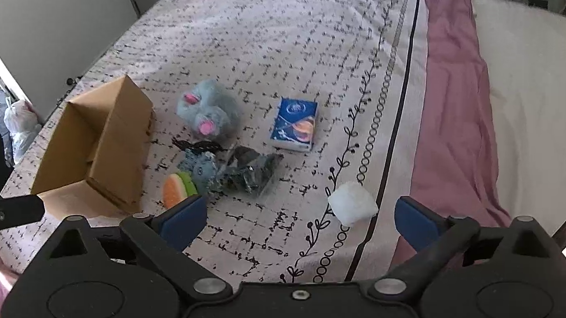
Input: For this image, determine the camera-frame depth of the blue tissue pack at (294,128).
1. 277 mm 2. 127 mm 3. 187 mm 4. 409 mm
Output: 4
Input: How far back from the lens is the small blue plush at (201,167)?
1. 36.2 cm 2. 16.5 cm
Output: 1
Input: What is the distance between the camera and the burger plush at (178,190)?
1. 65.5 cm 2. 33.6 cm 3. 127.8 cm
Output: 2
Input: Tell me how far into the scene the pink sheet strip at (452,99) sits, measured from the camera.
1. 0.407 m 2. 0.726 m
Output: 1
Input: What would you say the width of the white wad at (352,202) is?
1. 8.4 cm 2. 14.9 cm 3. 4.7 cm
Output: 3
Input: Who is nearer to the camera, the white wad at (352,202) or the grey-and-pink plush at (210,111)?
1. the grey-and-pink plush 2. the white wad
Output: 2
